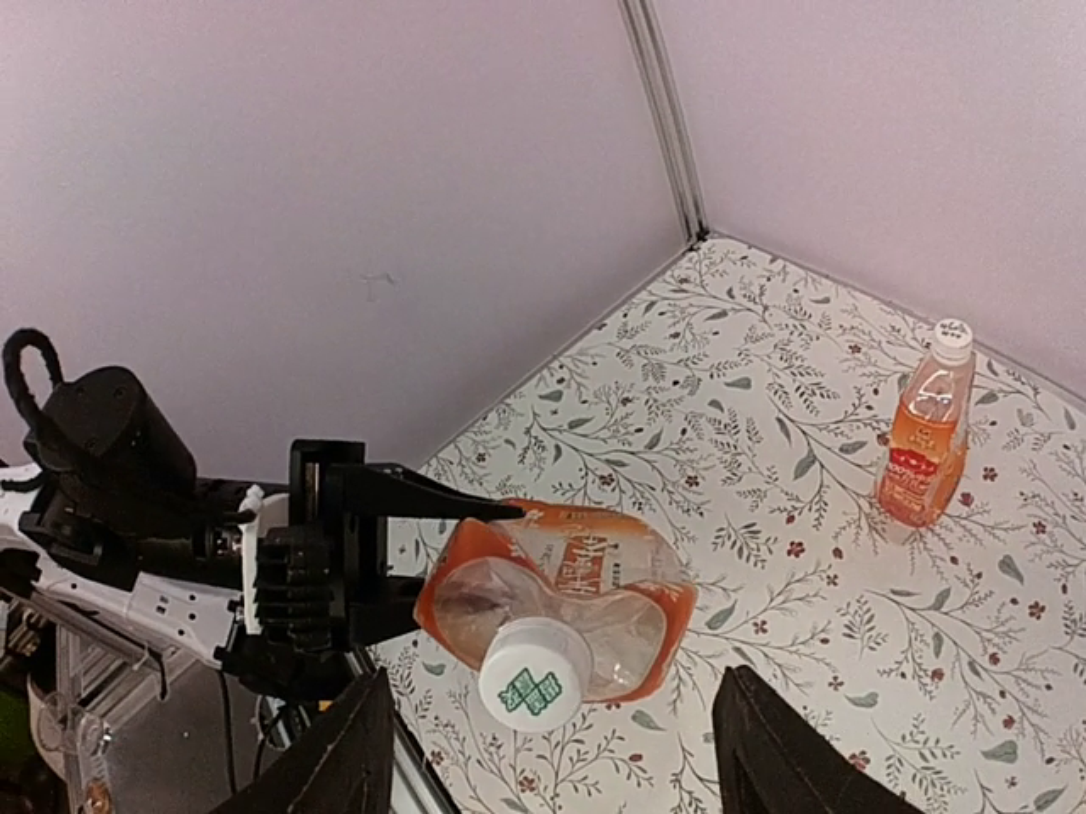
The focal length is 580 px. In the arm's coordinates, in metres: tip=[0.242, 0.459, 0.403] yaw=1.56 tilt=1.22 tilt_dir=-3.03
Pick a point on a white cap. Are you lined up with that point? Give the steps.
White cap: pixel (537, 665)
Going straight down, the gripper lands at: (721, 799)
Offset right in the picture: about -0.018 m
Offset up in the picture: about 0.022 m
Picture right, in the arm's axes = (cos(yaw), sin(yaw)) = (cos(1.56), sin(1.56)) = (0.011, 1.000)
Picture up, in the arm's axes = (-sin(yaw), cos(yaw)) = (-1.000, 0.011)
Move = offset right * picture right + offset up * picture up = -0.018 * (0.011, 1.000) + 0.022 * (-1.000, 0.011) = (-0.022, -0.018) m
New position = tip + move = (0.242, 0.459) + (-0.022, -0.018) = (0.220, 0.441) m
Distance to move = sqrt((-0.022)^2 + (-0.018)^2) = 0.028 m
Lined up (within 0.02 m)? 0.028 >= 0.02, so no
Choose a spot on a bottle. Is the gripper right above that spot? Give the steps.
Bottle: pixel (564, 601)
Going straight down, the gripper lands at: (721, 799)
Offset right in the picture: about -0.023 m
Offset up in the picture: about 0.058 m
Picture right, in the arm's axes = (cos(yaw), sin(yaw)) = (cos(1.56), sin(1.56)) = (0.011, 1.000)
Picture up, in the arm's axes = (-sin(yaw), cos(yaw)) = (-1.000, 0.011)
Move = offset right * picture right + offset up * picture up = -0.023 * (0.011, 1.000) + 0.058 * (-1.000, 0.011) = (-0.058, -0.022) m
New position = tip + move = (0.242, 0.459) + (-0.058, -0.022) = (0.184, 0.437) m
Distance to move = sqrt((-0.058)^2 + (-0.022)^2) = 0.062 m
Lined up (within 0.02 m)? 0.062 >= 0.02, so no
